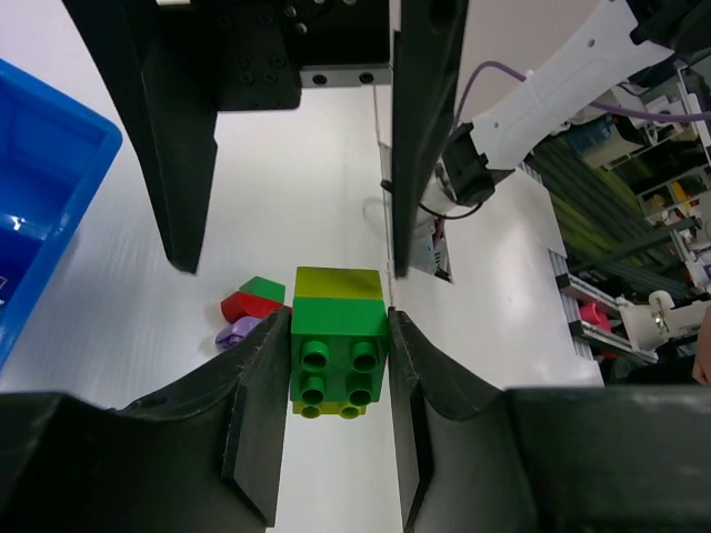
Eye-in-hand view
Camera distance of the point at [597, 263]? around 2.932 m
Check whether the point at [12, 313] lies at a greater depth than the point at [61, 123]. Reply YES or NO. NO
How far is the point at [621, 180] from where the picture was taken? around 5.306 m
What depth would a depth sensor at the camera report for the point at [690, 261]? around 2.391 m
